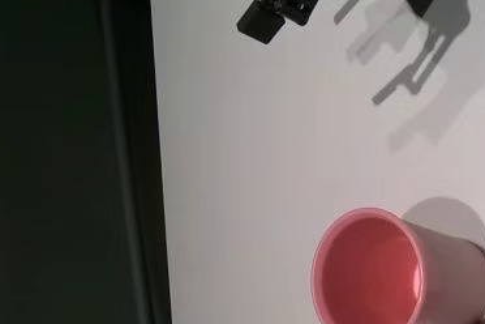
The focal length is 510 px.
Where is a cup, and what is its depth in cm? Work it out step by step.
Position in the image: (393, 280)
Opposite edges: (314, 260), (478, 320)
Apparent span = √((478 − 314)² + (320 − 260)²) = 175 px
True span ≈ 9.5 cm
Depth = focal length × true span / apparent span = 510 × 9.5 / 175 = 27.7 cm
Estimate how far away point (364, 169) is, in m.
0.353
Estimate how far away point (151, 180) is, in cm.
98.1
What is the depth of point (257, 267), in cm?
42.8
